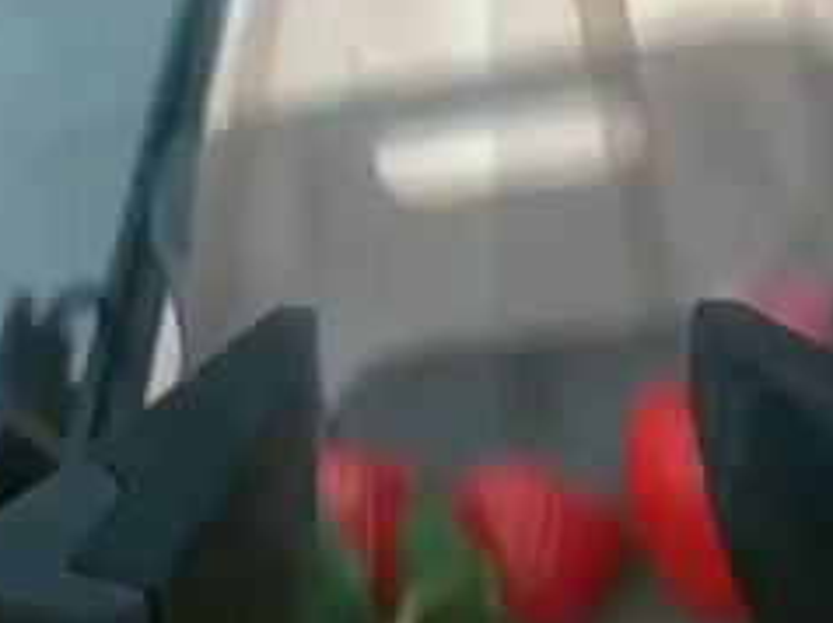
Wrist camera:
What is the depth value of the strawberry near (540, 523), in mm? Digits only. 214
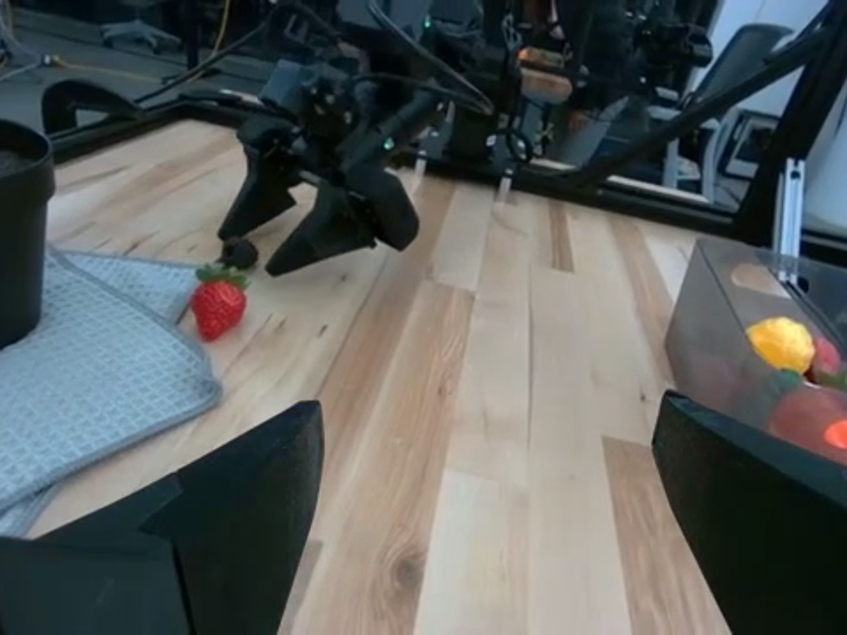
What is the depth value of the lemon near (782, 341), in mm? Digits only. 388
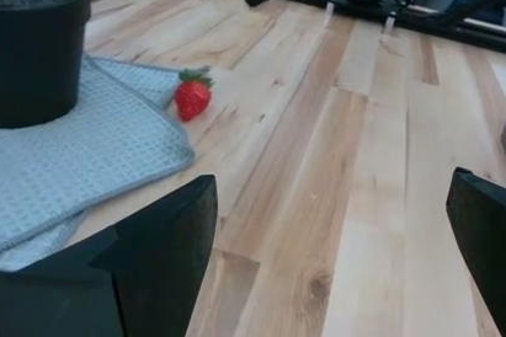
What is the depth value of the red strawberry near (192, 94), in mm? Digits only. 367
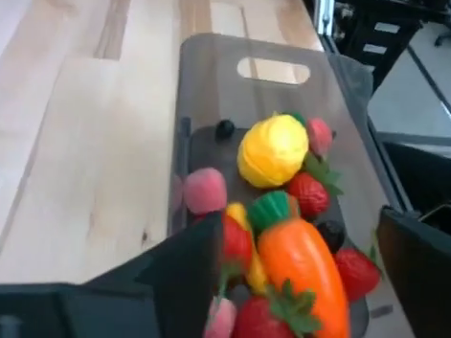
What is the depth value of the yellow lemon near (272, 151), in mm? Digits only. 208
